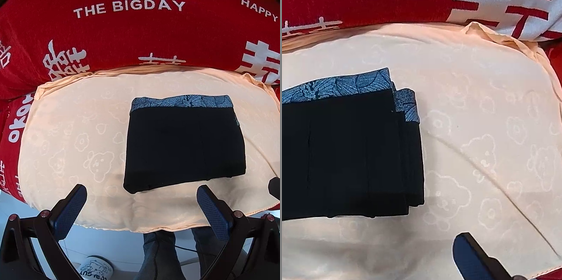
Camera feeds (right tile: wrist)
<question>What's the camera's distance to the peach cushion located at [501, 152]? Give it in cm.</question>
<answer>36.3cm</answer>
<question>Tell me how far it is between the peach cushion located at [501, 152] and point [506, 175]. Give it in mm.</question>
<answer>40mm</answer>
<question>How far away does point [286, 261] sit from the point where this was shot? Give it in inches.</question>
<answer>10.9in</answer>
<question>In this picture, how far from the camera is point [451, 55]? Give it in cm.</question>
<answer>41.6cm</answer>
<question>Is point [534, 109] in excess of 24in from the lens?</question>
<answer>no</answer>
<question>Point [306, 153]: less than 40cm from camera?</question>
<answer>yes</answer>
